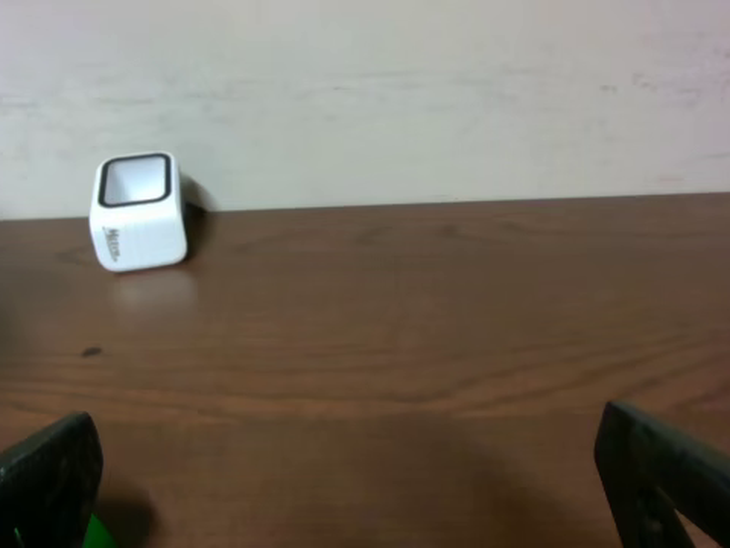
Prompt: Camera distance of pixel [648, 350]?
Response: about 361 millimetres

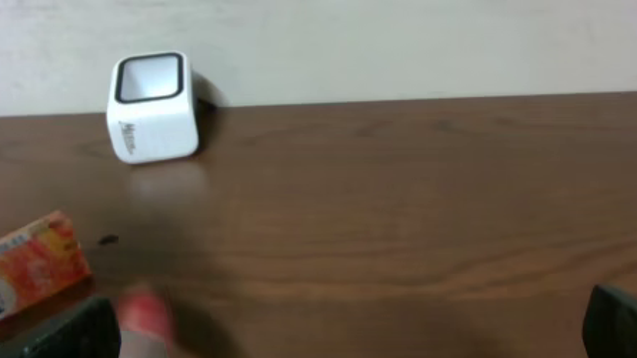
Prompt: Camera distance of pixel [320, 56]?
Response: about 569 millimetres

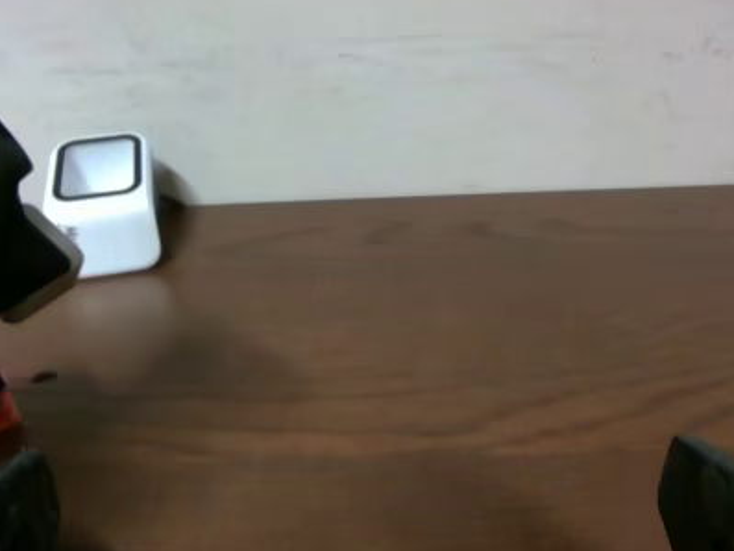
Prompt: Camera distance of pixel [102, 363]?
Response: about 390 millimetres

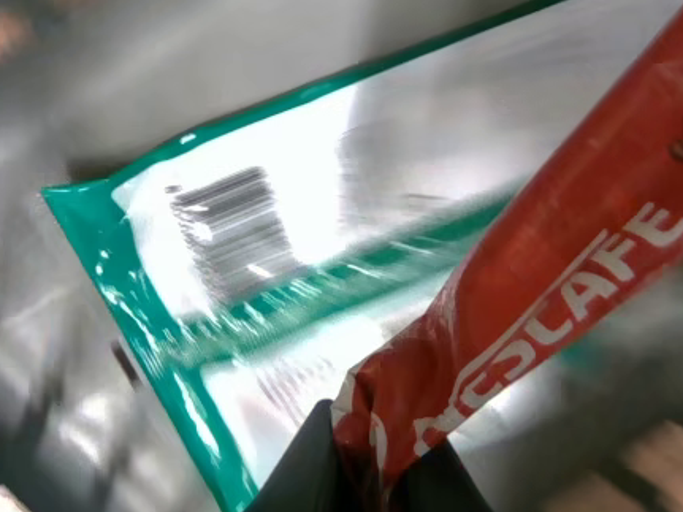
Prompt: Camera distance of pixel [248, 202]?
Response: about 165 millimetres

